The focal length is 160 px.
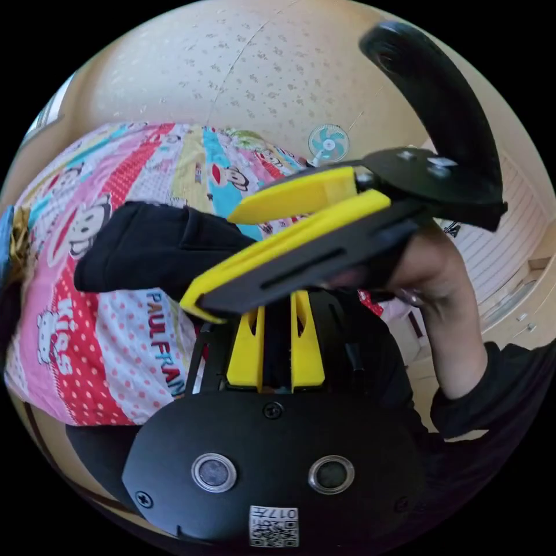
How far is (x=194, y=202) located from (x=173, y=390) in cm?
40.7

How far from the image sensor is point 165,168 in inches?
14.56

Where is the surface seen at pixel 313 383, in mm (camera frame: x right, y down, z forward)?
(13, 41, 60)

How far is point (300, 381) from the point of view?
0.061m

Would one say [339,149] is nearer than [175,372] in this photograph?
No

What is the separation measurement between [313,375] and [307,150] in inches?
69.38

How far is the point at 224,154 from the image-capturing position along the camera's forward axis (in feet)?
2.003

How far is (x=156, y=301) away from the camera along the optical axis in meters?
0.195

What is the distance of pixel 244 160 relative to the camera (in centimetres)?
66.7

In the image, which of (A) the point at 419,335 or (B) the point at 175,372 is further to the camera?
(A) the point at 419,335

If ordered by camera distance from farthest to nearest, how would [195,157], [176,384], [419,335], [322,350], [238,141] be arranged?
[419,335] → [238,141] → [195,157] → [176,384] → [322,350]

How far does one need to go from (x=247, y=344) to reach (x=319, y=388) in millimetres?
39

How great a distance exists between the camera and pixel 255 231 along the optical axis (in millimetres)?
396

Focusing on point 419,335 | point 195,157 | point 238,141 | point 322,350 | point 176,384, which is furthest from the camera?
point 419,335

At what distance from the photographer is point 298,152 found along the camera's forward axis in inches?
48.37

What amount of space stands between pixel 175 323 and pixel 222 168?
60.9cm

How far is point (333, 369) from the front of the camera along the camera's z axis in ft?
0.211

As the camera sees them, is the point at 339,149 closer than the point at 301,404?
No

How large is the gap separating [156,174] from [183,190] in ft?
0.440

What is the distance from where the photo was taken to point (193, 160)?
46.5 centimetres

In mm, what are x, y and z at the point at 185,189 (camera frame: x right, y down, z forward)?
(-269, -268, 368)

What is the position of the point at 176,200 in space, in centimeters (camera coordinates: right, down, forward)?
(-26.4, -21.3, 33.2)
